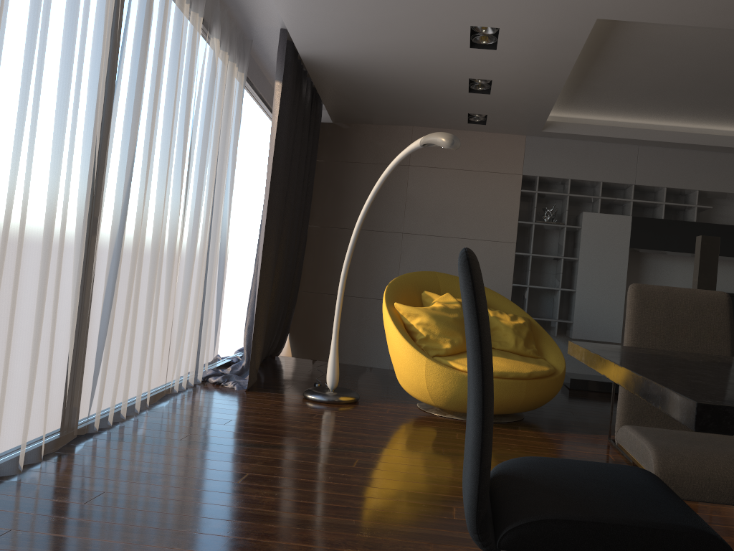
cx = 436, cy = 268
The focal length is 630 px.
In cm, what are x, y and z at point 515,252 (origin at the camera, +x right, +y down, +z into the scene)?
(80, -17, 639)

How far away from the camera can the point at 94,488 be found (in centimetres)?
239

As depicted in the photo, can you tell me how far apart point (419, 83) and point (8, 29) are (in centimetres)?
326

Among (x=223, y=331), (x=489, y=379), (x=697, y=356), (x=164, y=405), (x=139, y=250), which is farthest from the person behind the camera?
(x=223, y=331)

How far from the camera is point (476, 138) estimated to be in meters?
6.44

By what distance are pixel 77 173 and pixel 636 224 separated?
509 cm

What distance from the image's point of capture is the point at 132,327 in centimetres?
338

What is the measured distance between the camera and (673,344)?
2226 millimetres

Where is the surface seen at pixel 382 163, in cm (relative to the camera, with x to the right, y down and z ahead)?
(-56, -109, 652)

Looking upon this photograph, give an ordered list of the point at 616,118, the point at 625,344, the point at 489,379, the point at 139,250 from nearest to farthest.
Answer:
the point at 489,379, the point at 625,344, the point at 139,250, the point at 616,118

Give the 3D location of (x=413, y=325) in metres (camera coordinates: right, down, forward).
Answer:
(-0.16, 0.39, 4.33)

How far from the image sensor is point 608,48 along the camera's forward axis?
14.7 ft

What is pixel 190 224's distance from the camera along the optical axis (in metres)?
4.14

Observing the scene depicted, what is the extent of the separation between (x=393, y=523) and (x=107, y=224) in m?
1.96

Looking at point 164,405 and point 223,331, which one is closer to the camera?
point 164,405

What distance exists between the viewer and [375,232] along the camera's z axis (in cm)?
650

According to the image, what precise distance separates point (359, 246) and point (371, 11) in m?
3.04

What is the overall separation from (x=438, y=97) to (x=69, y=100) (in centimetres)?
331

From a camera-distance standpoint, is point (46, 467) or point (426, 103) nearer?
point (46, 467)

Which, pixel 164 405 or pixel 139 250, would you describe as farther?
pixel 164 405

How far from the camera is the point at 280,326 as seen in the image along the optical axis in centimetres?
615

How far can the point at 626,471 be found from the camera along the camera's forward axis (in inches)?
58.7

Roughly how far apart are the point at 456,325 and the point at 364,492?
1910 millimetres
